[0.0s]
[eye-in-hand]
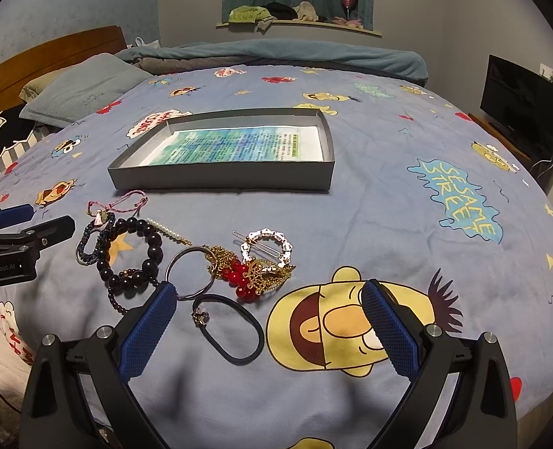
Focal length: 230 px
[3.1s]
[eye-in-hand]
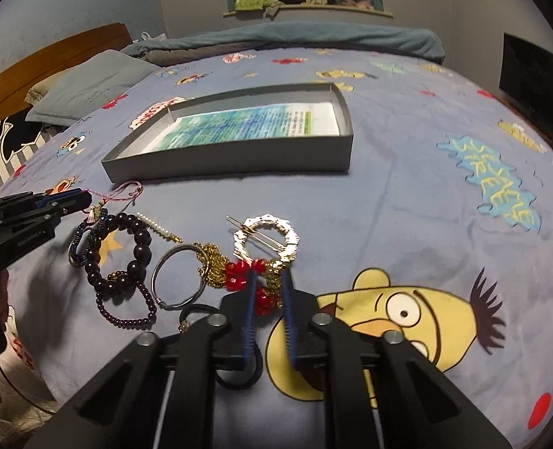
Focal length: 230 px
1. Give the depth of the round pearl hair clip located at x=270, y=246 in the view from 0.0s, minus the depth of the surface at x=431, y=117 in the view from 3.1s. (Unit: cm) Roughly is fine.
-8
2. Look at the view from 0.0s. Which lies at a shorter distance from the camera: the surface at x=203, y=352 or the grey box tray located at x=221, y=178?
surface at x=203, y=352
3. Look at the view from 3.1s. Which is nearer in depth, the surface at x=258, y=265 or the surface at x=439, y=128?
surface at x=258, y=265
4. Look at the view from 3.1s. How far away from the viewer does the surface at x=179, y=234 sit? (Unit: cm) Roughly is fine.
17
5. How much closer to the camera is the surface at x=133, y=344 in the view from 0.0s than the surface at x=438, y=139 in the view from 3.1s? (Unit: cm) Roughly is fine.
17
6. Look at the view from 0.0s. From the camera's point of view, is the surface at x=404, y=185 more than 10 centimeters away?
yes
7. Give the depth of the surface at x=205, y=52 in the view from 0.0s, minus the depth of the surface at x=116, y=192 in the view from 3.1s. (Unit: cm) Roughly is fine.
71
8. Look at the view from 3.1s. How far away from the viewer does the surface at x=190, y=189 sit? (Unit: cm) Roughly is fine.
21
